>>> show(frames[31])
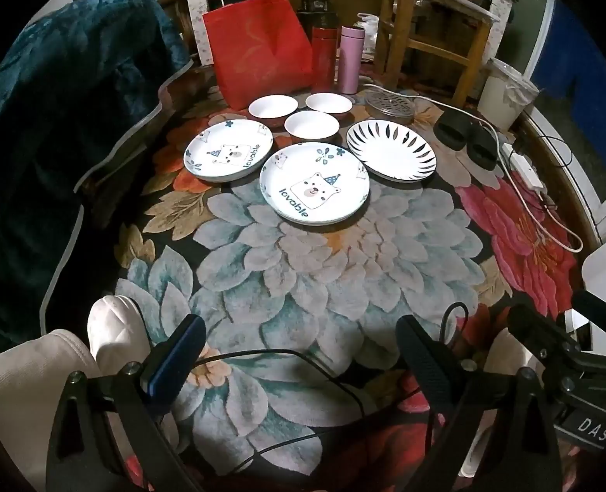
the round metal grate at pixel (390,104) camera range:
52.4 cm
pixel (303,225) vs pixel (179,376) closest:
pixel (179,376)
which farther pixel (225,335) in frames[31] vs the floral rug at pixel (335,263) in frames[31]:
the floral rug at pixel (335,263) in frames[31]
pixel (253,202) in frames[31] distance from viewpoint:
40.5 cm
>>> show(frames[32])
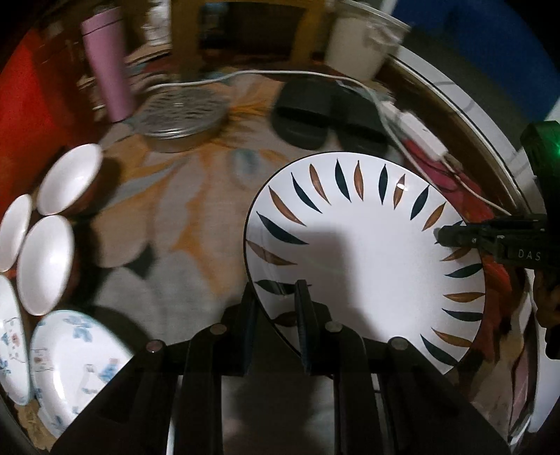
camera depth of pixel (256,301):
10.3 cm
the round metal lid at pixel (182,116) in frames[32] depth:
23.6 cm
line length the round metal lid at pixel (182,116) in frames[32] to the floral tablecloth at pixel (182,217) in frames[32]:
14.3 cm
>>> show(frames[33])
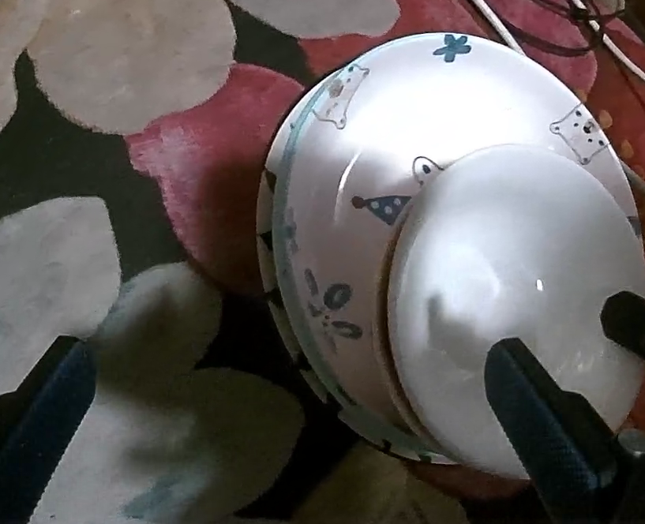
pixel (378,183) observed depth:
20.6 cm
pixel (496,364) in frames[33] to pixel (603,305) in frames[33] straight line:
7.8 cm
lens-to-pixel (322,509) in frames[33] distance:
19.8 cm
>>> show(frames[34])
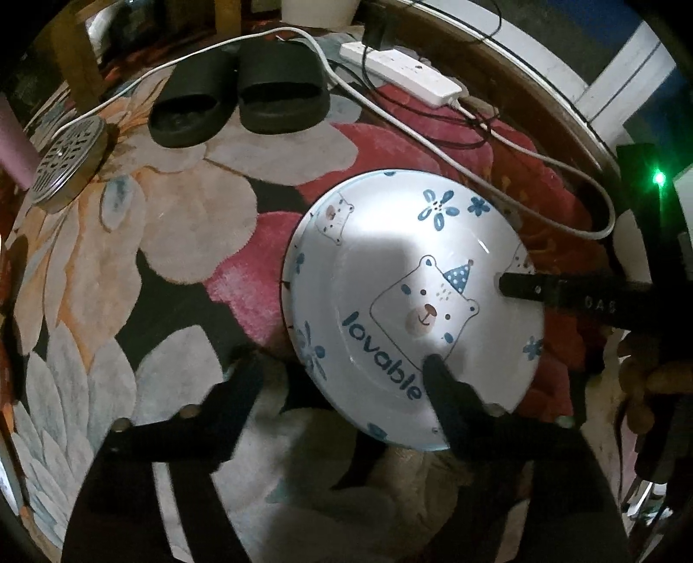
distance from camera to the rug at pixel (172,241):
17.9 cm
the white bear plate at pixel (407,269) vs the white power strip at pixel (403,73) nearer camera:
the white bear plate
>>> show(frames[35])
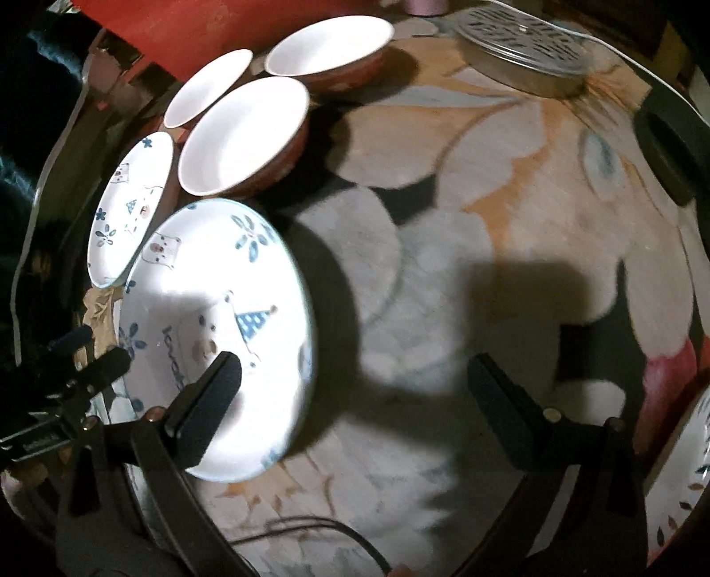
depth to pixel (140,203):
24.0 cm
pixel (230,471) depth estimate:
12.1 cm
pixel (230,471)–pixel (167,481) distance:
10.7 cm
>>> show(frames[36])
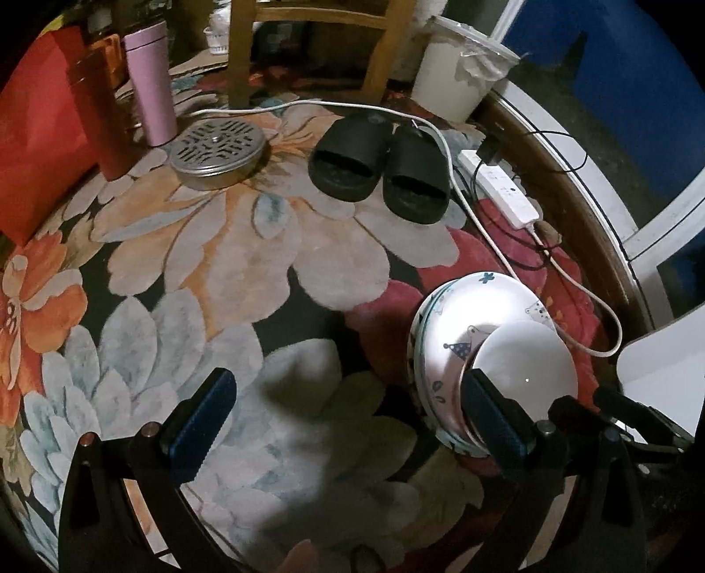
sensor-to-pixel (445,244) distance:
34.5 cm
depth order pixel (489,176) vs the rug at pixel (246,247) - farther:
pixel (489,176)
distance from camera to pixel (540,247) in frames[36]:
39.6 cm
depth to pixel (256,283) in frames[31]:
33.8 cm
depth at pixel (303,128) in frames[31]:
47.2 cm
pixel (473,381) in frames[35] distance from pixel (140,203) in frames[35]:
35.6 cm
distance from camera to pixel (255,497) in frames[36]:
18.0 cm
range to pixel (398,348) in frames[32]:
6.0 cm
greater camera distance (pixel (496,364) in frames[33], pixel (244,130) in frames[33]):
pixel (244,130) in frames[33]
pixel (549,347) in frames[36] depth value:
18.4 cm
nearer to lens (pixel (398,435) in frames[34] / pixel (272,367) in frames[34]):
pixel (398,435) in frames[34]
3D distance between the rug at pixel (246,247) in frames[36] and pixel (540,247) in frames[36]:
47.1 cm
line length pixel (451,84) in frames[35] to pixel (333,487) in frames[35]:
31.3 cm
